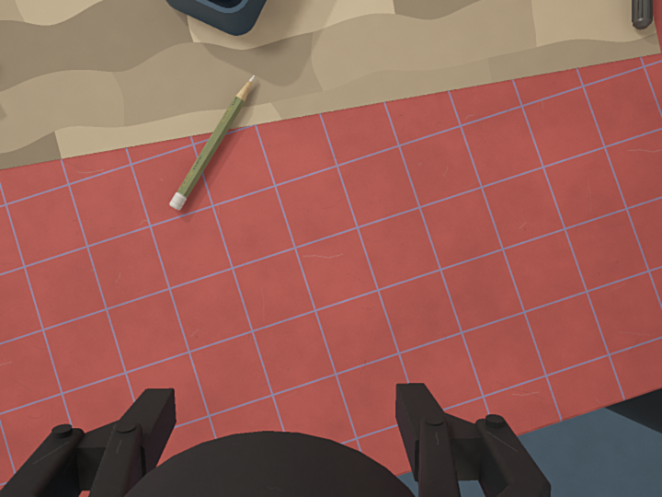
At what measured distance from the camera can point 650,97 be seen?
45.7 centimetres

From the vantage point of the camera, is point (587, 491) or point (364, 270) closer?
point (364, 270)

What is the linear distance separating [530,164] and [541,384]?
16.3 cm

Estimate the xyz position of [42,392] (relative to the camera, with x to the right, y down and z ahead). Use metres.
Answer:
(-0.212, 0.106, 0.445)

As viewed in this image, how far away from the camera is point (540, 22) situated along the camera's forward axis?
0.460m

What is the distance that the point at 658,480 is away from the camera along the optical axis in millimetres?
1324

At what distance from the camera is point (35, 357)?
44.6 centimetres

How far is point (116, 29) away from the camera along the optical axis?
460mm

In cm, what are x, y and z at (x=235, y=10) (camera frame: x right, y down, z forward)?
(-6.6, -16.5, 42.1)

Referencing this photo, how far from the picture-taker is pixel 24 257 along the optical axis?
450 millimetres

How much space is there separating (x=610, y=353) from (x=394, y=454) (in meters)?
0.175

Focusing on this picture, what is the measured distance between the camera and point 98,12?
0.461 m

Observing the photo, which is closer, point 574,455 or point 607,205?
point 607,205

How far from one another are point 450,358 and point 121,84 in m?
0.320

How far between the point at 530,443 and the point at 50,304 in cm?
115.7

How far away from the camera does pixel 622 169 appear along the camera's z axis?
1.490 feet

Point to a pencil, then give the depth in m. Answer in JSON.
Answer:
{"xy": [211, 147], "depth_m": 0.446}
